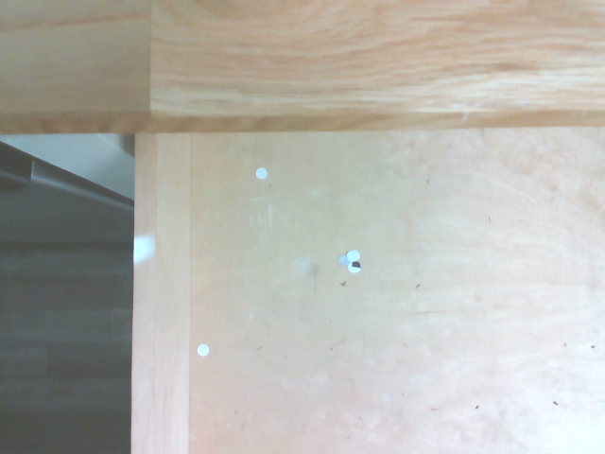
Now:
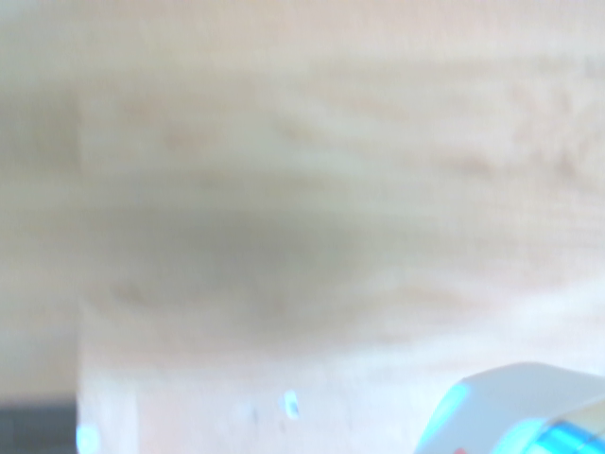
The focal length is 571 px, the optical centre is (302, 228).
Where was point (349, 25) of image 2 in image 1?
out of view
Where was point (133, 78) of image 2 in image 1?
out of view
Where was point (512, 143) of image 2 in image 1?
out of view
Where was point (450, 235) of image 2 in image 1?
out of view
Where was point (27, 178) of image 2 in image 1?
out of view
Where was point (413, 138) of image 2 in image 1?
out of view
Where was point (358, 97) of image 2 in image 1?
out of view
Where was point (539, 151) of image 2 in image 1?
out of view
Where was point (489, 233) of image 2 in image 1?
out of view
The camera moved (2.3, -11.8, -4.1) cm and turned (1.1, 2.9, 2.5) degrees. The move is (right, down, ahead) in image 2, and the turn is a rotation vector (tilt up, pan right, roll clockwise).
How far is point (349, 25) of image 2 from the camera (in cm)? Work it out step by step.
Match in image 1: out of view, so can't triangulate
Estimated depth: about 26.7 cm
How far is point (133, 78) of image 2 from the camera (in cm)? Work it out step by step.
Match in image 1: out of view, so can't triangulate
Estimated depth: about 26.1 cm
